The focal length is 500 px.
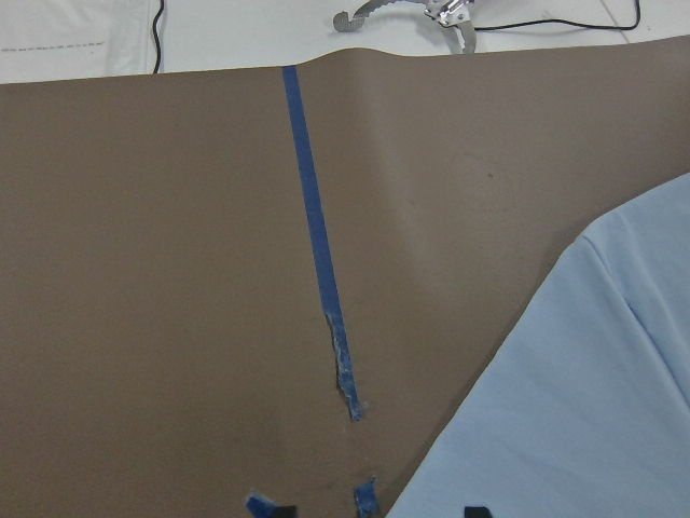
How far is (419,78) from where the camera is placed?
14.69 inches

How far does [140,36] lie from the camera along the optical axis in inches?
20.52

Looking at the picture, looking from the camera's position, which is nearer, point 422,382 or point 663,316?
point 422,382

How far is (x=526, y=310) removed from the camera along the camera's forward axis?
0.29m

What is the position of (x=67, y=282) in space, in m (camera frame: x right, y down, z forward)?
(-0.154, 0.011, 0.278)

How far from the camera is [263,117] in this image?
0.34 m

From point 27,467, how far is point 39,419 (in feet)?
0.07

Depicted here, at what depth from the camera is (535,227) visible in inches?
12.54

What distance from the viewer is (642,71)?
396mm

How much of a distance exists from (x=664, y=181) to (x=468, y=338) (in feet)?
0.63

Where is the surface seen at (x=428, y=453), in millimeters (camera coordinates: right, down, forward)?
(41, 95, 247)

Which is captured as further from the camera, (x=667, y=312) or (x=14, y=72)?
(x=14, y=72)

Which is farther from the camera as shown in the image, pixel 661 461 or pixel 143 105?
pixel 143 105

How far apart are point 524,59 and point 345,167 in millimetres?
181

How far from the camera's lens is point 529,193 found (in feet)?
1.08

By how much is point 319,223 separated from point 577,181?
17.8 cm

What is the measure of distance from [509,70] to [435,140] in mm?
98

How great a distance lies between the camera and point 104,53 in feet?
1.66

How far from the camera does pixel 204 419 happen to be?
0.25m

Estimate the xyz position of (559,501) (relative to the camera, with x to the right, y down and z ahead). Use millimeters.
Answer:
(103, 116, 242)

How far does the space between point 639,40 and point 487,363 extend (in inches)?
20.49

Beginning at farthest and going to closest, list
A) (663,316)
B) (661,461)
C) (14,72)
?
(14,72) > (663,316) > (661,461)

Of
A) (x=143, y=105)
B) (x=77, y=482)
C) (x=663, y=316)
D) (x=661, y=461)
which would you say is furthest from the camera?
(x=143, y=105)
